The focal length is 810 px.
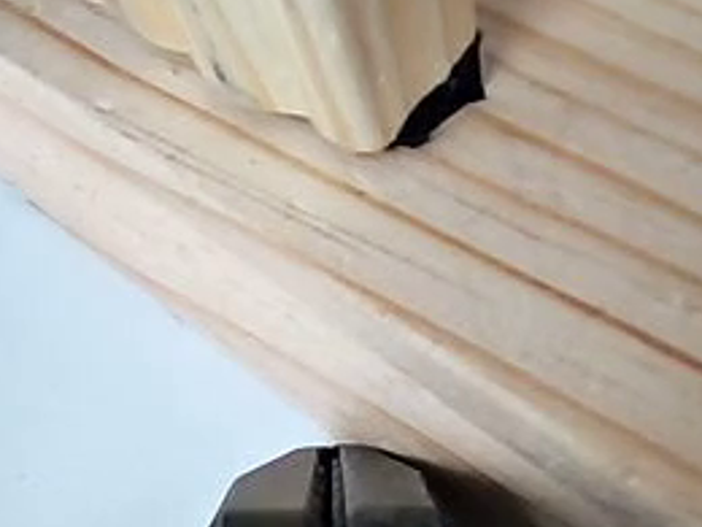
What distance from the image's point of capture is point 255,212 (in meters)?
0.095

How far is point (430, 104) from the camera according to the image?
97 mm

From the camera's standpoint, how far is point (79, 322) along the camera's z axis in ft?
0.370

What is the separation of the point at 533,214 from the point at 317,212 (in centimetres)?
2.3

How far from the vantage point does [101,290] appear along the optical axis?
11.7 centimetres

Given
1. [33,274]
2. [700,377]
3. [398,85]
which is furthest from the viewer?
[33,274]

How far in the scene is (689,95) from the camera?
0.331 feet

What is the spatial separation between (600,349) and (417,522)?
0.078 feet

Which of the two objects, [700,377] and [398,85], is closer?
[700,377]

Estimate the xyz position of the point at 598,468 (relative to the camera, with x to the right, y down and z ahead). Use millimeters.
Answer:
(22, 18, 72)

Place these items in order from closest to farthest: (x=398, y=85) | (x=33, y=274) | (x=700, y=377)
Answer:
(x=700, y=377)
(x=398, y=85)
(x=33, y=274)

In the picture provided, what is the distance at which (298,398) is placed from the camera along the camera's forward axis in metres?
0.101

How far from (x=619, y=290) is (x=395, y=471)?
2.8cm

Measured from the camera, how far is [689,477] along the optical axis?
69mm

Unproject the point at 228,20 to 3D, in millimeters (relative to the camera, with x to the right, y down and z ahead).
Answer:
(-13, -26, 95)

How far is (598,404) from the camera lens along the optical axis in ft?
0.244

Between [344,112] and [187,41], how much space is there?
2.7 centimetres

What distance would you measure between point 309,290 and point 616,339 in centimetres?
3.2

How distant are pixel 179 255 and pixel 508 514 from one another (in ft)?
0.171

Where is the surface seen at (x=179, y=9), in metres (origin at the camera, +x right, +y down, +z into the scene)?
(-0.020, -0.029, 0.102)

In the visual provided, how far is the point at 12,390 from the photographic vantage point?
105 millimetres

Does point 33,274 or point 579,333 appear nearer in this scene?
point 579,333

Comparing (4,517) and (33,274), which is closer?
(4,517)
